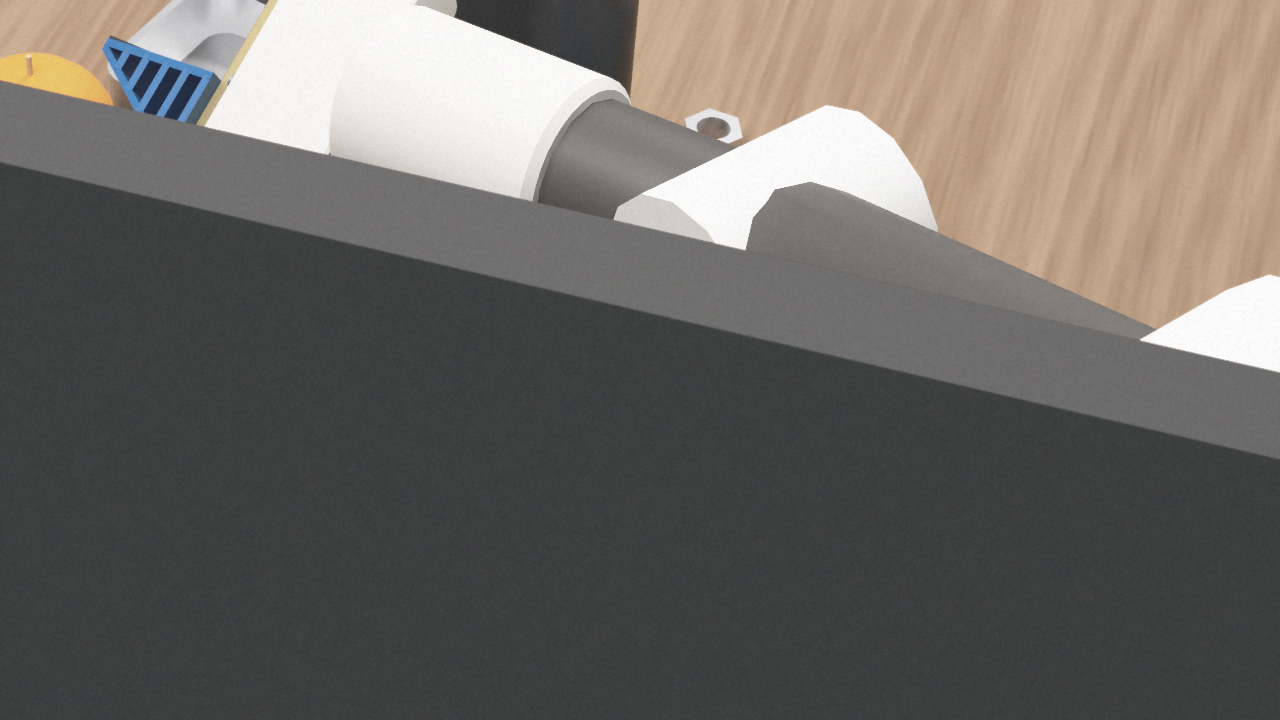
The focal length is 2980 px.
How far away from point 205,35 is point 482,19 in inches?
15.58

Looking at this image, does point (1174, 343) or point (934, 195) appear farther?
point (934, 195)

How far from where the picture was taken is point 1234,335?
0.667 m

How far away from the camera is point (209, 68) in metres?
1.439

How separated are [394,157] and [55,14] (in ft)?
1.885

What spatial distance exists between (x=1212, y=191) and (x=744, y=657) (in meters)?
0.954

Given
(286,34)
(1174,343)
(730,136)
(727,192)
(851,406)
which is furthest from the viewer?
(730,136)

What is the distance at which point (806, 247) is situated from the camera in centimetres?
83.9

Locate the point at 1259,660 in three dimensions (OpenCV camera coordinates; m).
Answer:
(0.102, 0.049, 0.491)

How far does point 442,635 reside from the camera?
0.540 m

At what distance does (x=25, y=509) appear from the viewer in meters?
0.547

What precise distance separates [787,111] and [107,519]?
937 millimetres

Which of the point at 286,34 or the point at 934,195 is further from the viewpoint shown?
the point at 934,195

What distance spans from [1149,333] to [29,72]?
737 mm

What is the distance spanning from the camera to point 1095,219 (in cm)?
141.1

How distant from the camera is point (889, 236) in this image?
817 millimetres

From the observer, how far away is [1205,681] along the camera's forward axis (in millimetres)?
498

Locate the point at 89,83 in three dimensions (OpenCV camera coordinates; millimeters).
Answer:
(-246, -123, 1331)

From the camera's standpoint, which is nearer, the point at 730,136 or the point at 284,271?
the point at 284,271

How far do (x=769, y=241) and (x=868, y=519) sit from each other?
0.372 m

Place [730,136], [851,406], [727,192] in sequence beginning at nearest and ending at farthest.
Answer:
[851,406], [727,192], [730,136]

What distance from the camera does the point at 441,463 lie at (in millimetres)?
511

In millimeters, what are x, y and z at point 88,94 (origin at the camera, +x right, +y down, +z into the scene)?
(-245, -118, 1326)
